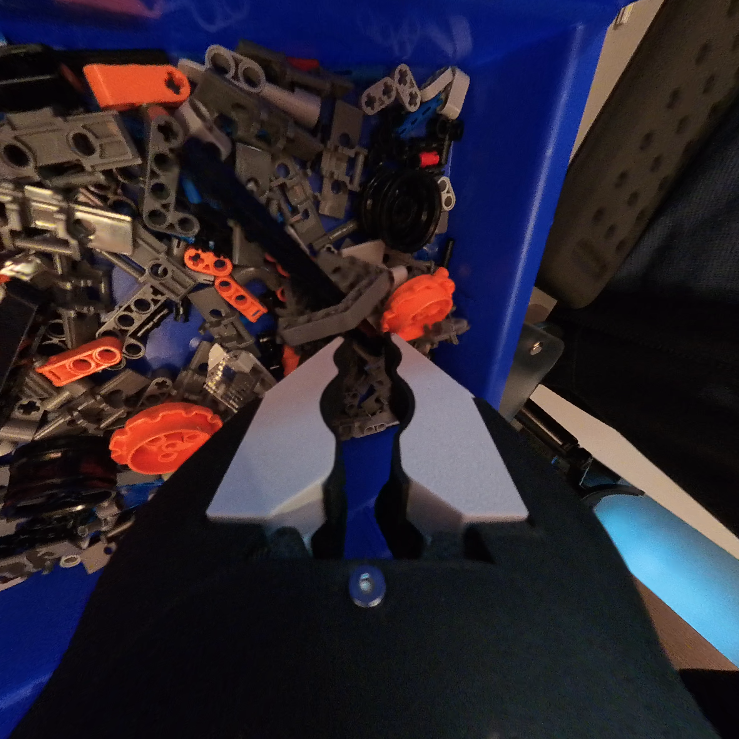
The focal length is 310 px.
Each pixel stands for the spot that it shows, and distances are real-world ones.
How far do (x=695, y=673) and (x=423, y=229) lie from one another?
393 mm

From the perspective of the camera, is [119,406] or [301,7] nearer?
[301,7]

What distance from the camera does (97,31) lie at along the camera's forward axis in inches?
2.91

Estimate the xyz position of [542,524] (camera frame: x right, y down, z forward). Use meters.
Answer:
(0.034, 0.031, 0.061)

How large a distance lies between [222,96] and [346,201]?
2.08 inches

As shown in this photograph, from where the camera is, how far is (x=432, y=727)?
37mm

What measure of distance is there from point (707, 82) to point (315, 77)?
245 millimetres

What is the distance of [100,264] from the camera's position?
10.4 centimetres

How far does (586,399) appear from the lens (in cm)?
27.4

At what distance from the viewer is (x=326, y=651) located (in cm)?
4.3

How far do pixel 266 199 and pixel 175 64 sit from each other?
4.0 centimetres

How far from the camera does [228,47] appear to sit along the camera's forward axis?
8.7 centimetres

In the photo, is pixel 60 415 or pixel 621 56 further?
pixel 621 56

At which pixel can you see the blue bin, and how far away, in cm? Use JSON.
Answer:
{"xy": [515, 200], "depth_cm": 13.0}

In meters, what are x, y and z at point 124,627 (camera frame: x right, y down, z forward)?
(-0.038, 0.040, 0.048)

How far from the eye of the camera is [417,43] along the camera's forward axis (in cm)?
10.0

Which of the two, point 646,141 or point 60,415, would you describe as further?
point 646,141

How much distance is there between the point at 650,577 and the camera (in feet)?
4.169
